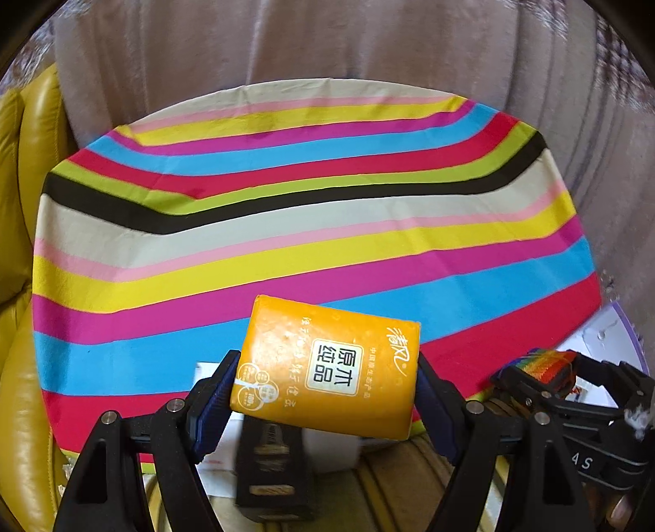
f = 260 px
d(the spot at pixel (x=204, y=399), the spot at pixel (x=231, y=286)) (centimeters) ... 19.5
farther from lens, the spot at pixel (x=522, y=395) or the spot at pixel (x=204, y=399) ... spot at pixel (x=522, y=395)
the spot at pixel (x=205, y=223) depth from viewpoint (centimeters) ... 33.5
